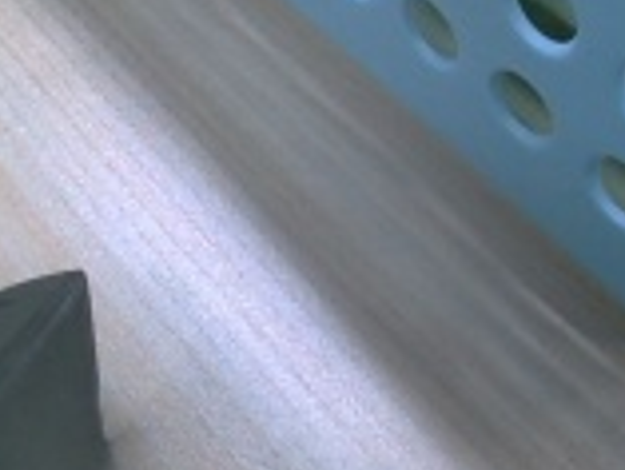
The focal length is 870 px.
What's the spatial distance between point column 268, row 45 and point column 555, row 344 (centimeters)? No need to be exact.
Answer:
approx. 6 cm
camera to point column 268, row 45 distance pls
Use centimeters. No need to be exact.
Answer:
approx. 13 cm
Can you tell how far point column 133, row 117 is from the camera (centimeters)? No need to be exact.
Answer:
approx. 13 cm
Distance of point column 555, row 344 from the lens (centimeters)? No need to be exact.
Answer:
approx. 11 cm
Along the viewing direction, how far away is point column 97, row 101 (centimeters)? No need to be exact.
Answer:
approx. 13 cm
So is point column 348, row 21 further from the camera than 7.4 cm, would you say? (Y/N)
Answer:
Y
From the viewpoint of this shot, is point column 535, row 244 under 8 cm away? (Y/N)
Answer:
N
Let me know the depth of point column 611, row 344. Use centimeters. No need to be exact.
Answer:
approx. 11 cm
